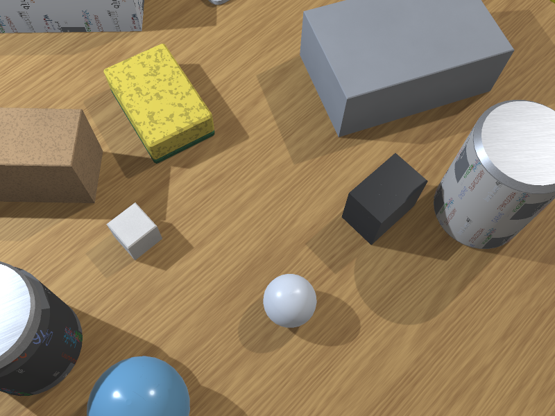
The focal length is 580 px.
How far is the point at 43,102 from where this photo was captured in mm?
524

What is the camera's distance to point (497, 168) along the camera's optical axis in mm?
379

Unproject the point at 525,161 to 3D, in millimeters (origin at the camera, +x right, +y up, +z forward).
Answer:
(164, 30, 381)

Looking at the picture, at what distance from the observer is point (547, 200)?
0.39m

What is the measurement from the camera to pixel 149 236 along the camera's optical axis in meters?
0.45

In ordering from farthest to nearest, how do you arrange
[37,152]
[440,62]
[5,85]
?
1. [5,85]
2. [440,62]
3. [37,152]

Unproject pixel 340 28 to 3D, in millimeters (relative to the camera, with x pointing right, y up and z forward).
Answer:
(54, 153, 491)

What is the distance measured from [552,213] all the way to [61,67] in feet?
1.51

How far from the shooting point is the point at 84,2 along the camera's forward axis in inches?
20.62

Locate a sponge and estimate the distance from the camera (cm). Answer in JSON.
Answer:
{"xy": [160, 102], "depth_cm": 48.9}

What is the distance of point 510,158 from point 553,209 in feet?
0.45

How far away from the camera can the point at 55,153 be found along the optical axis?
42.8 centimetres

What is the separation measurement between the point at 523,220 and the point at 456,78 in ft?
0.47

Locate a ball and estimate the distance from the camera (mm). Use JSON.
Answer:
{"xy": [289, 300], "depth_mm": 411}

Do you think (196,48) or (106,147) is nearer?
(106,147)

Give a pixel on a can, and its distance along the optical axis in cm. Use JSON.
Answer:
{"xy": [499, 175], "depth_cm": 37.9}

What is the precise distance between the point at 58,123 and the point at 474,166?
0.31m

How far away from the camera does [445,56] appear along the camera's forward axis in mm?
481

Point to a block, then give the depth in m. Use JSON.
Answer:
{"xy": [383, 198], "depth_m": 0.440}

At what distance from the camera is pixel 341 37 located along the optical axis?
48.7 cm

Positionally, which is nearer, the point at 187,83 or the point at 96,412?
the point at 96,412
